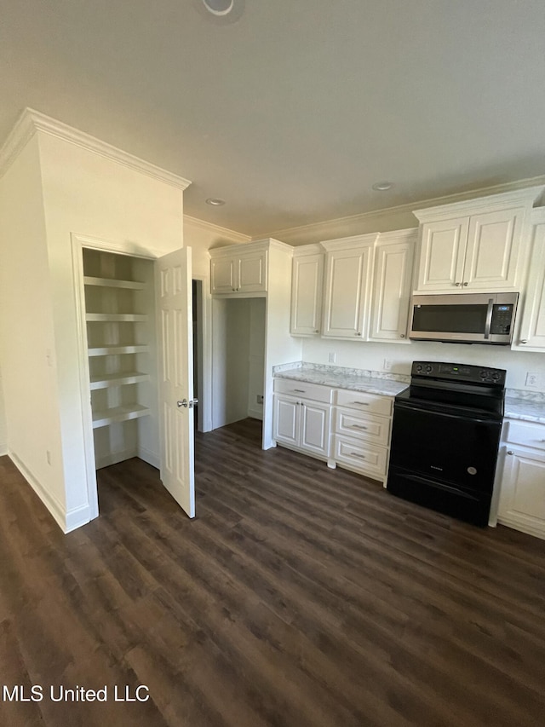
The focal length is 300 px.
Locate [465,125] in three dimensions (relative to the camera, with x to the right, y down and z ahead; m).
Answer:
(1.16, -1.43, 1.79)

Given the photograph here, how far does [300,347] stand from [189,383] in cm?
206

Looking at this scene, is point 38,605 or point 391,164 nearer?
point 38,605

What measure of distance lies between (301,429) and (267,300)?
60.0 inches

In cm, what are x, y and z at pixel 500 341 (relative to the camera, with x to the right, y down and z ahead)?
(185, -18, 241)

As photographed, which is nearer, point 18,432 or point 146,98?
point 146,98

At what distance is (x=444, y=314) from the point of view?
8.64 ft

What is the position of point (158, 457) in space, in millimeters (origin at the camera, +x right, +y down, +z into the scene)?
(-1165, 960, 3047)

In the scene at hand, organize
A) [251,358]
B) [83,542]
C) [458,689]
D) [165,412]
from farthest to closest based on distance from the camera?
[251,358] → [165,412] → [83,542] → [458,689]

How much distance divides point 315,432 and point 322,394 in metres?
0.45

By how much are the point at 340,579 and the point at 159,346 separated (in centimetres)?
220

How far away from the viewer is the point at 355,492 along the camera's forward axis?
278cm

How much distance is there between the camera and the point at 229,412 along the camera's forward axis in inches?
178

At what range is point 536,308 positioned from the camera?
231 cm

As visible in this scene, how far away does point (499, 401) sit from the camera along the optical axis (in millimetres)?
2396

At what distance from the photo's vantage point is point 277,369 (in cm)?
364

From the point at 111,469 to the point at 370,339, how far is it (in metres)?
3.02

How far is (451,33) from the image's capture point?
1.22 m

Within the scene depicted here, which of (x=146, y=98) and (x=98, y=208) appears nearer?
(x=146, y=98)

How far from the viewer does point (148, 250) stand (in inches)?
96.2

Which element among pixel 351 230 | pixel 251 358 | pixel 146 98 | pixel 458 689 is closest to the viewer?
pixel 458 689

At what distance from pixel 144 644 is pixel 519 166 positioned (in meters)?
3.87

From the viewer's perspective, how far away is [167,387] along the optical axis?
2.56 meters
